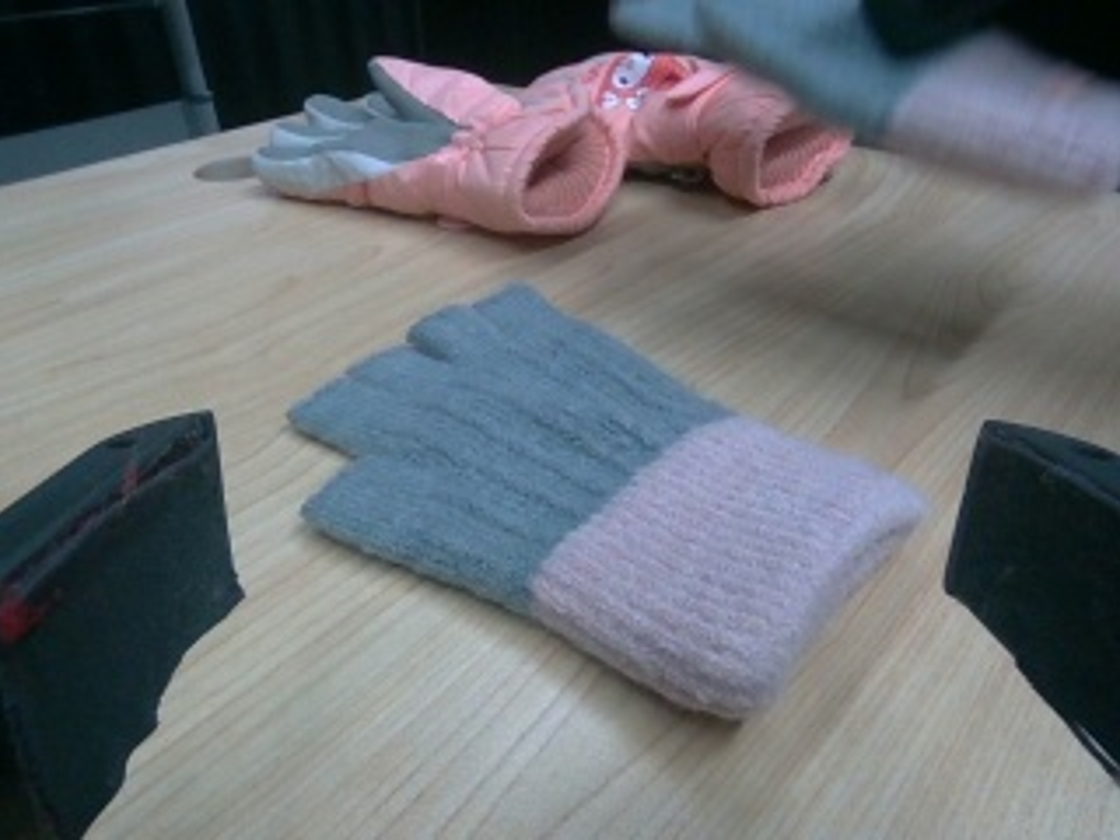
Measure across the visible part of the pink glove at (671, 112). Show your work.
Actual size ~ 16.7 cm
Edge pixels: (545, 73), (832, 163)
Size in the image = sqrt((832 - 545)**2 + (163 - 73)**2) = 301 px
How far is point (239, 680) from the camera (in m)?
0.15
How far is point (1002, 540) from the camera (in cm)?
8.4
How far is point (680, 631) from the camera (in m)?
0.14
